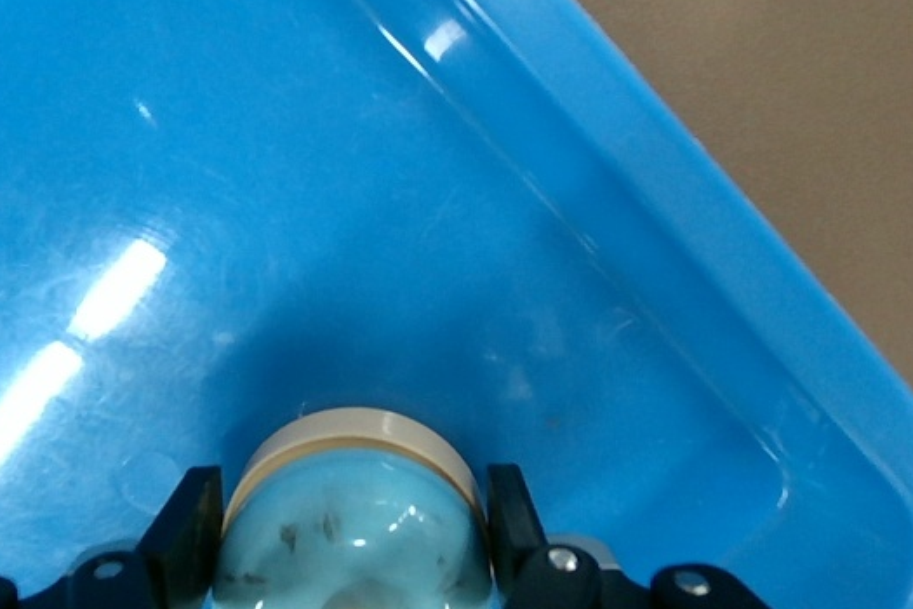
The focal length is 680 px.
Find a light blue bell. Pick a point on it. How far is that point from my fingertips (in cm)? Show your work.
Where the fingertips would meet: pixel (352, 493), depth ≈ 16.4 cm
Light blue bell: pixel (355, 550), depth ≈ 12.7 cm
Forward = object depth - fingertip depth = 12.7 - 16.4 = -3.7 cm
Right of the fingertips ≈ 0.3 cm
Down from the fingertips ≈ -0.2 cm
Straight-line distance = √(forward² + right² + down²) = √((-3.7)² + 0.3² + (-0.2)²) = 3.7 cm
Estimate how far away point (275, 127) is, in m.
0.147
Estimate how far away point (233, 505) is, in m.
0.142
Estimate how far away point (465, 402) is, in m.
0.158
